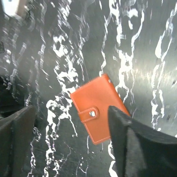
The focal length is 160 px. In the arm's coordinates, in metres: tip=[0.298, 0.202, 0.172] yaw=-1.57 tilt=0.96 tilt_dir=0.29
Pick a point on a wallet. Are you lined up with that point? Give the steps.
Wallet: at (100, 109)
Spot straight below the gripper: (103, 102)
Offset right in the picture: about -0.005 m
Offset up in the picture: about -0.012 m
Picture right, in the arm's axes = (cos(yaw), sin(yaw)) = (cos(-1.57), sin(-1.57)) = (0.001, -1.000)
Picture up, in the arm's axes = (-sin(yaw), cos(yaw)) = (1.000, 0.001)
Move = offset right * picture right + offset up * picture up = -0.005 * (0.001, -1.000) + (-0.012) * (1.000, 0.001) = (-0.012, 0.005) m
Goal = tip + move = (0.298, 0.202) + (-0.012, 0.005) = (0.286, 0.207) m
Length of the move = sqrt((-0.012)^2 + 0.005^2) = 0.013 m
Lined up (within 0.02 m)? 0.013 < 0.02, so yes
